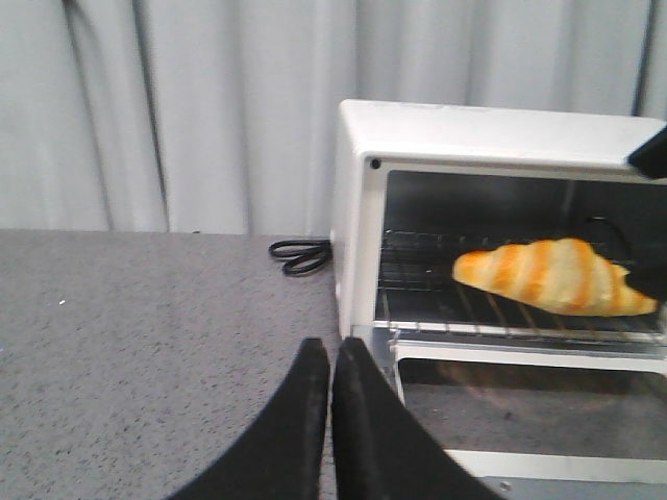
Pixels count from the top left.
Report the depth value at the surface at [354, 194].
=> The surface at [354, 194] sits about 384 mm away.
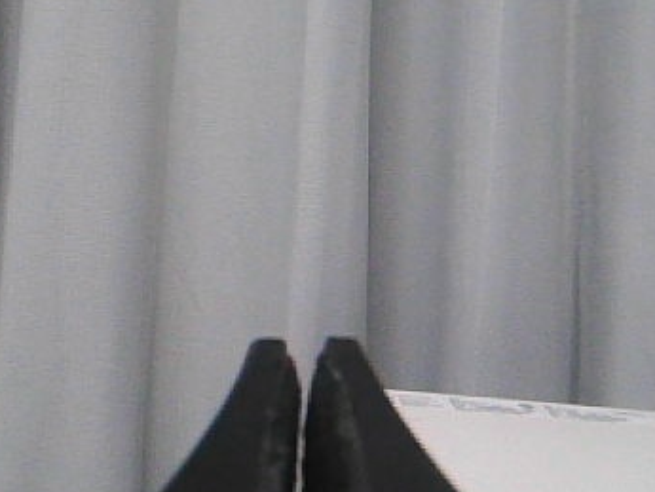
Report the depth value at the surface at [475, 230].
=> The surface at [475, 230] sits about 647 mm away.
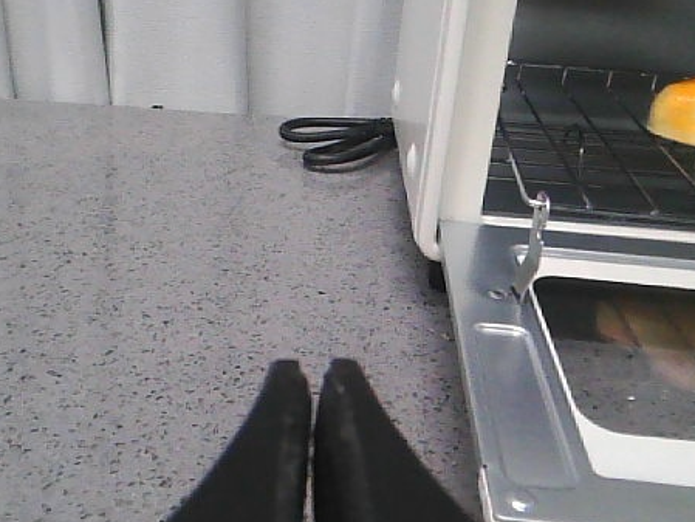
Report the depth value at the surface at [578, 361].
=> The surface at [578, 361] sits about 322 mm away.
